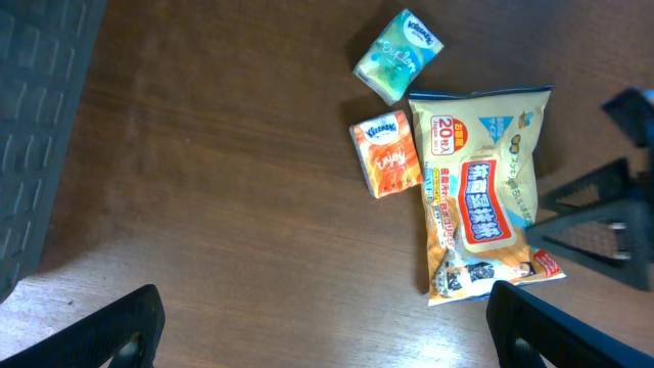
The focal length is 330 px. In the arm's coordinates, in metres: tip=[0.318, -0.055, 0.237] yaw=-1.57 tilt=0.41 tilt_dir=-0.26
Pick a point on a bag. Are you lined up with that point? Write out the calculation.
Bag: pixel (477, 129)
Where the gripper would land: (300, 203)
Offset right in the picture ≈ 0.168 m
Offset up in the picture ≈ 0.076 m
Picture right, in the arm's axes = (cos(yaw), sin(yaw)) = (cos(-1.57), sin(-1.57)) = (0.001, -1.000)
Picture up, in the arm's axes = (-sin(yaw), cos(yaw)) = (1.000, 0.001)
Move = offset right · picture right + offset up · picture up = 0.168 · (0.001, -1.000) + 0.076 · (1.000, 0.001) = (0.076, -0.168) m
Goal = tip + move = (0.318, -0.055) + (0.076, -0.168) = (0.394, -0.223) m
Distance to move = √(0.076² + (-0.168)²) = 0.184 m
Lined up (within 0.02 m)? 0.184 ≥ 0.02, so no
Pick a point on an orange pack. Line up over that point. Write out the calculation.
Orange pack: pixel (382, 138)
Where the gripper would land: (300, 203)
Offset right in the picture ≈ 0.075 m
Offset up in the picture ≈ 0.065 m
Picture right, in the arm's axes = (cos(yaw), sin(yaw)) = (cos(-1.57), sin(-1.57)) = (0.001, -1.000)
Picture up, in the arm's axes = (-sin(yaw), cos(yaw)) = (1.000, 0.001)
Move = offset right · picture right + offset up · picture up = 0.075 · (0.001, -1.000) + 0.065 · (1.000, 0.001) = (0.065, -0.075) m
Goal = tip + move = (0.318, -0.055) + (0.065, -0.075) = (0.383, -0.130) m
Distance to move = √(0.065² + (-0.075)²) = 0.099 m
Lined up before the move (within 0.02 m)? 0.099 ≥ 0.02, so no
